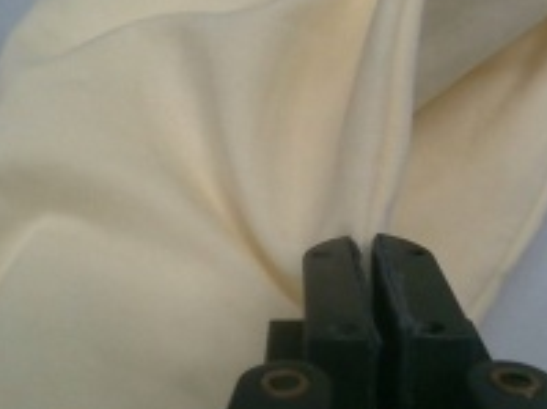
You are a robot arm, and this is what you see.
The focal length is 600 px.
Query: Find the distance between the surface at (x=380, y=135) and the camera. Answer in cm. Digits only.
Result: 12.3
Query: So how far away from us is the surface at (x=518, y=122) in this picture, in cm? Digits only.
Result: 17.7
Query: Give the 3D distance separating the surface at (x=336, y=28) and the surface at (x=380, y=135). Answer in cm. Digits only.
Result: 5.2
